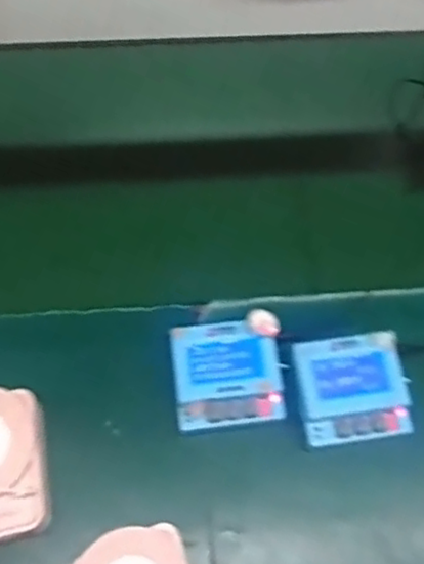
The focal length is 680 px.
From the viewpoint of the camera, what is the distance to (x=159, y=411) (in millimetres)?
685

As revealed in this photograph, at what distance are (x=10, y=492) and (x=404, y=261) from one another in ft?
1.81

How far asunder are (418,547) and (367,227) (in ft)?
1.33

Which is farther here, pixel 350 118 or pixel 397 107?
pixel 350 118

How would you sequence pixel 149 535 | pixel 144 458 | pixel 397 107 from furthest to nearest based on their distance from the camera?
1. pixel 397 107
2. pixel 144 458
3. pixel 149 535

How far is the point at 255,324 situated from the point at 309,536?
0.20 m

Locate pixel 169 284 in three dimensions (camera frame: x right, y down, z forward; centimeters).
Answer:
(-6.1, 0.2, 98.4)

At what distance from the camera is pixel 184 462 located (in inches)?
26.41

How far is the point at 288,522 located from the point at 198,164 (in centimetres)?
48.1

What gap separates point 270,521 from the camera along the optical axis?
2.192ft

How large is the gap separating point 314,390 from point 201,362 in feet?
0.37

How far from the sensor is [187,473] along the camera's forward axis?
66.9 centimetres

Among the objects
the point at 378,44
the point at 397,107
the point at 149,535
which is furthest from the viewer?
the point at 378,44

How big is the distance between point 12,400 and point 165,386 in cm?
14.5

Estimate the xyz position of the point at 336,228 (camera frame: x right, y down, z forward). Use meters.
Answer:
(0.171, -0.073, 0.927)

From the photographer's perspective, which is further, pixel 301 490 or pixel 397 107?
pixel 397 107

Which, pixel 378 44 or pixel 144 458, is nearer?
pixel 144 458

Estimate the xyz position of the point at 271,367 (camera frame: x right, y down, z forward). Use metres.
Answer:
(0.059, 0.083, 0.676)

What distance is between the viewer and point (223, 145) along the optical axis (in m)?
0.93

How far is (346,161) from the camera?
90.3 centimetres

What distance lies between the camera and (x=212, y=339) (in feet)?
2.27

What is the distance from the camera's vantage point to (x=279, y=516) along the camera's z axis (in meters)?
0.67

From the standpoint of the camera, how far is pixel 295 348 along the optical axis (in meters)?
0.69
